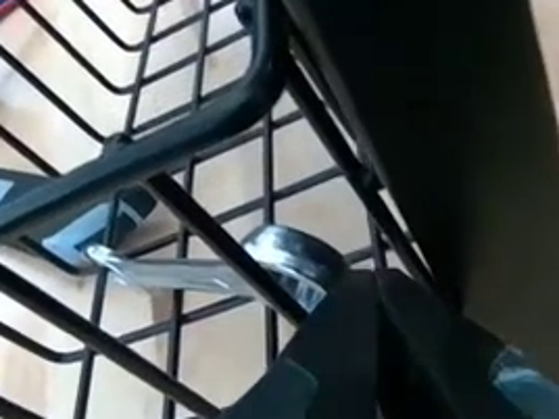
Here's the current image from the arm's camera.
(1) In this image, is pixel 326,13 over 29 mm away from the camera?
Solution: Yes.
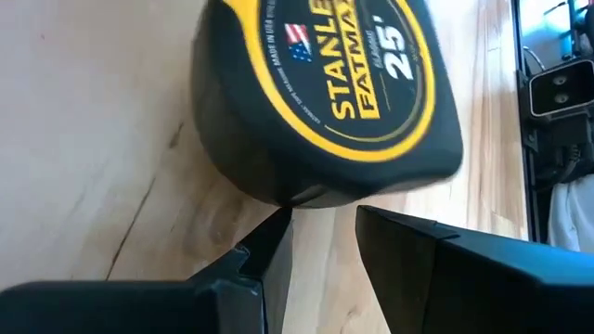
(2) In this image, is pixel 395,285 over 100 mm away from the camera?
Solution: No.
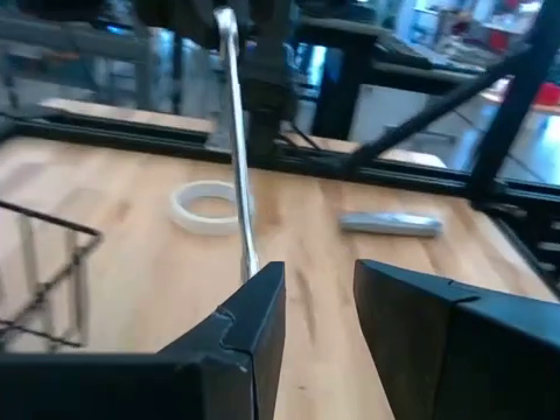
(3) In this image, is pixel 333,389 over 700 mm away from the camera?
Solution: No.
